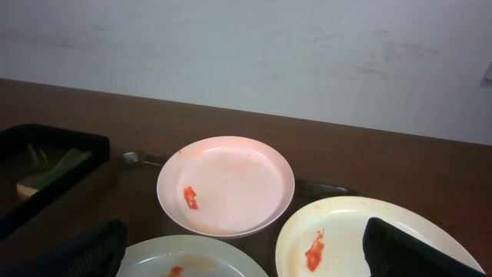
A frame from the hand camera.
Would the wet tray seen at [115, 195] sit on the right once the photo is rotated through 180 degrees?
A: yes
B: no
A: yes
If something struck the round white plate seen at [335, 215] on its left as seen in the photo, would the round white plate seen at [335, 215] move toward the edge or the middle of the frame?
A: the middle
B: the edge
B: the edge
